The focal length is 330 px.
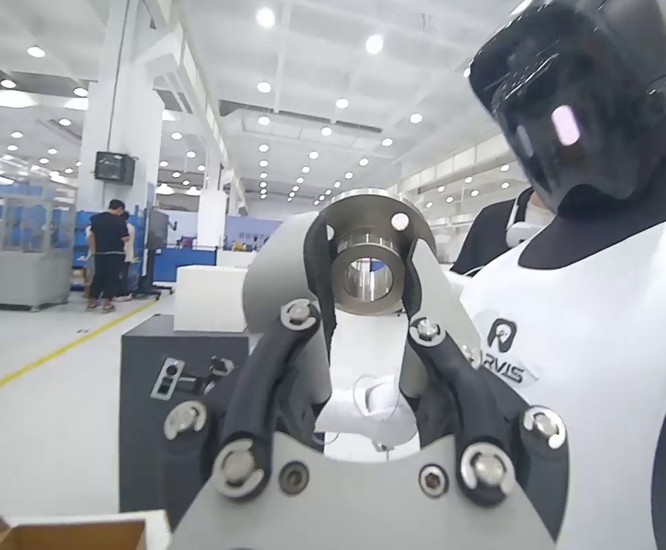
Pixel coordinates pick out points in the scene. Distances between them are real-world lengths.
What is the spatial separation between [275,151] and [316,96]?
1996mm

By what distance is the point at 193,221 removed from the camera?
760.2 cm

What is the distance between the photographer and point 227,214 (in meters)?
7.79

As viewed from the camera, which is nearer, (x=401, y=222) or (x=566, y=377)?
(x=401, y=222)

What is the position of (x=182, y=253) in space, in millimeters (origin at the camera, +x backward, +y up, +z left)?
(-7286, 470, 3208)

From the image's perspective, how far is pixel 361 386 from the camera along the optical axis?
2.405ft

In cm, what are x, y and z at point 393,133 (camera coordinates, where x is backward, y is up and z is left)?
(-729.3, 326.5, -139.2)

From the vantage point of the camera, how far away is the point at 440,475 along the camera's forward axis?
63 mm

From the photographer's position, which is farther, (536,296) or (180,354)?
(180,354)

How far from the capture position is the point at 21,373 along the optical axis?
293.7 centimetres

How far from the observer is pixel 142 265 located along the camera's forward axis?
6.52 m

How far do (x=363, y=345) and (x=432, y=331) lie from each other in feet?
15.14

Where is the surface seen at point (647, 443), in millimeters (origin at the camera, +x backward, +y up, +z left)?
(-204, -119, -217)

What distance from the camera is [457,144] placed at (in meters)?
7.14

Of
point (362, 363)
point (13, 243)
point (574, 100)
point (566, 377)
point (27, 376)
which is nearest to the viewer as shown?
point (566, 377)

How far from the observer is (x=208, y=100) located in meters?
6.66

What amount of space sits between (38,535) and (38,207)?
612.9 centimetres

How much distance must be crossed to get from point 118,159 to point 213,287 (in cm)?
492.7

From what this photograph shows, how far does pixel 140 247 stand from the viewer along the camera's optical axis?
616.5 centimetres

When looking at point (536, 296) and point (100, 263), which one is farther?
point (100, 263)

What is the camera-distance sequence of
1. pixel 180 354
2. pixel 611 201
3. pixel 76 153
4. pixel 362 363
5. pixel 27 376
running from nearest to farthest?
pixel 611 201
pixel 180 354
pixel 27 376
pixel 362 363
pixel 76 153

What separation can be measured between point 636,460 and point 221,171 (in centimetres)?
835.4

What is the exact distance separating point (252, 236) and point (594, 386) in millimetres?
7791
